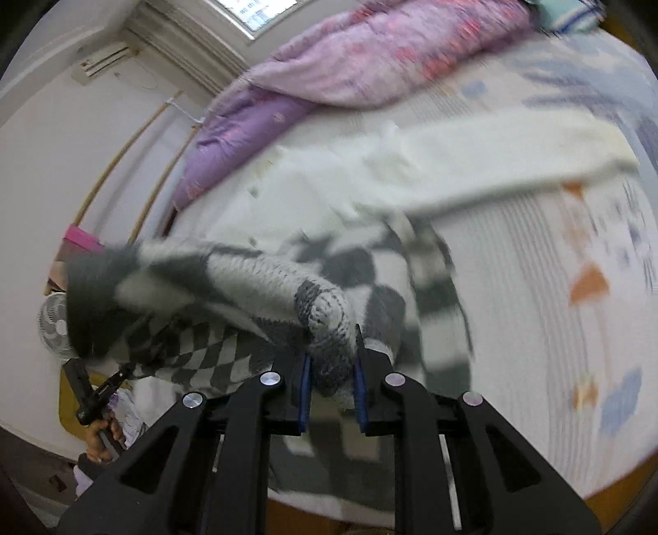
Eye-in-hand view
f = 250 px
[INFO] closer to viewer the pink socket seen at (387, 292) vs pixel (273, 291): Pink socket not found
[INFO] far object pixel (274, 167) vs pixel (464, 282): Pixel (274, 167)
[INFO] depth of pixel (199, 192): 91.0 centimetres
[INFO] measured depth of the cream garment seen at (473, 165): 27.3 centimetres
